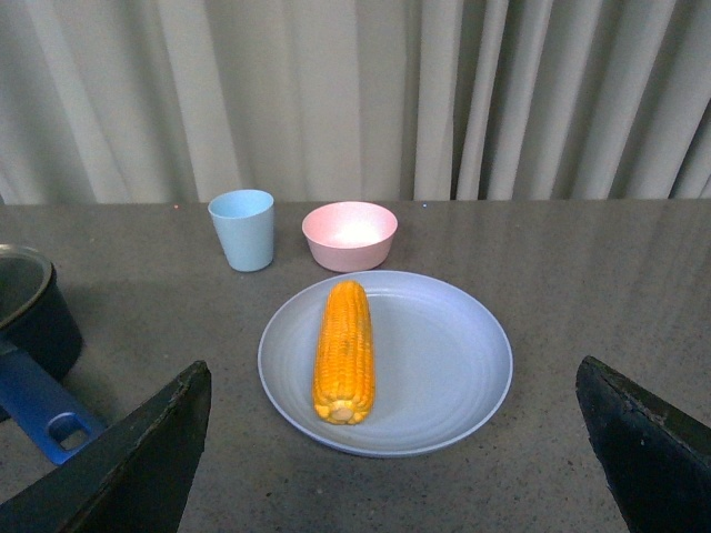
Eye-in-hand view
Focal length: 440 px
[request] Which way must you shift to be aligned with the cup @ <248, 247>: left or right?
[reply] Going by the photo, left.
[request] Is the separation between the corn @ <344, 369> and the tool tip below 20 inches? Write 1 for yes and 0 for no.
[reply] 1
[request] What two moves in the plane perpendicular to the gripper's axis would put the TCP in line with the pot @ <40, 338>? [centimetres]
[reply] Aligning the claw with the pot @ <40, 338> in the gripper frame takes 27.7 centimetres to the left and 16.6 centimetres down.
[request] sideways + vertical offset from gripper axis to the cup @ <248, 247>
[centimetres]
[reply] The sideways and vertical offset from the gripper's axis to the cup @ <248, 247> is 13.5 centimetres to the left and 16.5 centimetres down.
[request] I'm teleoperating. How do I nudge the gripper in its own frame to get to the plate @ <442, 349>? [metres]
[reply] Measured from the fingertips in the gripper's own frame, the plate @ <442, 349> lies 0.074 metres to the right, 0.205 metres down and 0.252 metres forward.
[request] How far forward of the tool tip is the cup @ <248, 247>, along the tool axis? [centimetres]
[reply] 38.7 centimetres from the fingertips.
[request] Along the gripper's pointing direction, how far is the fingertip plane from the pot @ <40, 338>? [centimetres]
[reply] Around 21.8 centimetres to go.
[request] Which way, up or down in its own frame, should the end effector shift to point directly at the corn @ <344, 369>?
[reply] For pointing at the corn @ <344, 369>, the required vertical shift in gripper coordinates is down.
